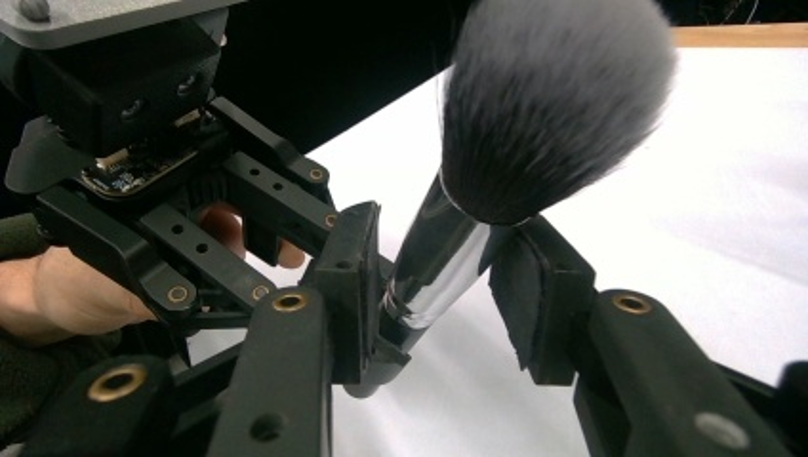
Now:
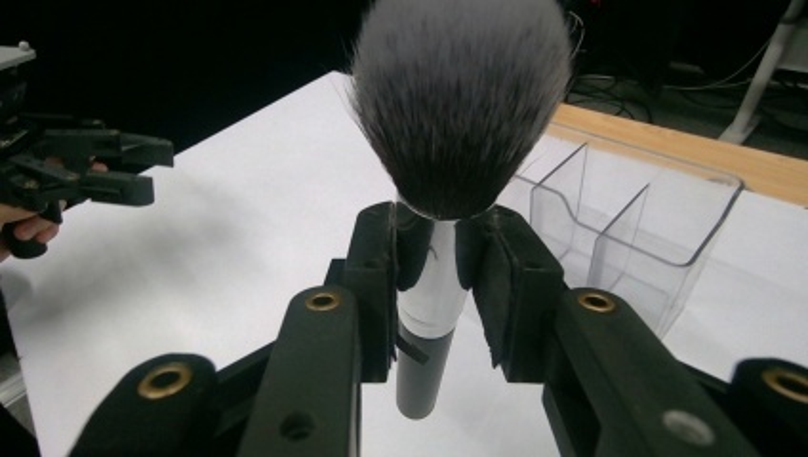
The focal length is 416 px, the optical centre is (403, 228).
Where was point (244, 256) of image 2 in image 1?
hidden
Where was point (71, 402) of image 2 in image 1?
hidden
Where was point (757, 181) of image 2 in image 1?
out of view
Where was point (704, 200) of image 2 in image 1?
out of view
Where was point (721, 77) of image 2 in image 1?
out of view
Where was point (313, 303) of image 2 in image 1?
on the gripper
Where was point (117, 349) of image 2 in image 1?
hidden
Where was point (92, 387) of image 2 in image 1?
hidden
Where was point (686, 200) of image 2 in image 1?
out of view
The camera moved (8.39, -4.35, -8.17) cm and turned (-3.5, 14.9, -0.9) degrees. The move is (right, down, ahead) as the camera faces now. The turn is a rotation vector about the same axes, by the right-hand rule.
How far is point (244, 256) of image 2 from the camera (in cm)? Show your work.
Match in image 1: hidden, so can't triangulate
Depth by eye ≈ 38.2 cm
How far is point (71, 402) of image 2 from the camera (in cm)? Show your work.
Match in image 1: hidden, so can't triangulate
Depth by eye ≈ 29.8 cm
